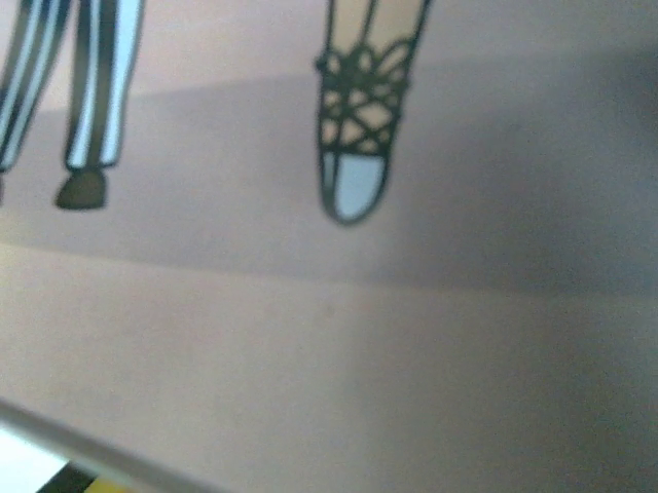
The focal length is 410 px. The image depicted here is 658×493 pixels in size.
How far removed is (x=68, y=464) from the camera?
0.493 feet

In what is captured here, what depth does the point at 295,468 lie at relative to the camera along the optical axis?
115mm
